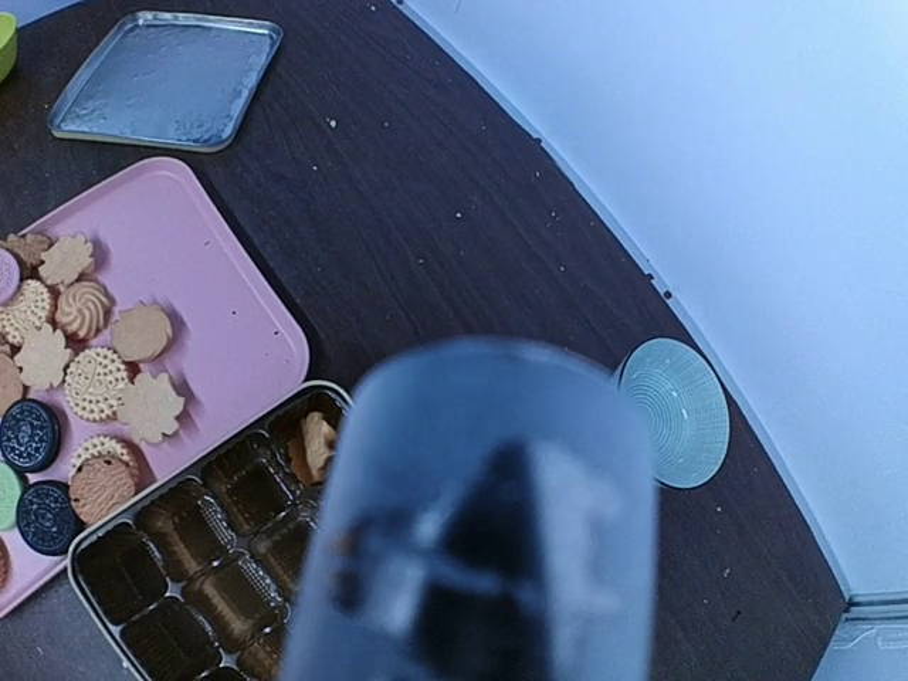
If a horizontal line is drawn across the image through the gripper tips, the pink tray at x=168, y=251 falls above it.
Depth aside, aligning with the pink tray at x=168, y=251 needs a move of 20.5 cm left and 2.6 cm up.
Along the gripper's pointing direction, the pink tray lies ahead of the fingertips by 22.5 cm.
